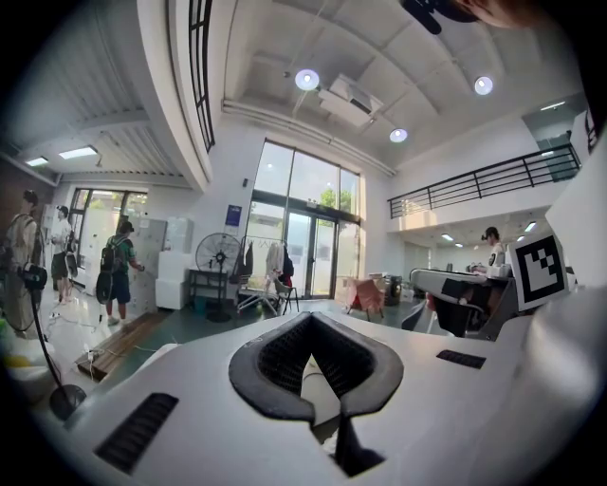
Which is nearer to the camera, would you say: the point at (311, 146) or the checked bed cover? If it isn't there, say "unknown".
unknown
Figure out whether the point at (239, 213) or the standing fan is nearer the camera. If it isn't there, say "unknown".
the standing fan
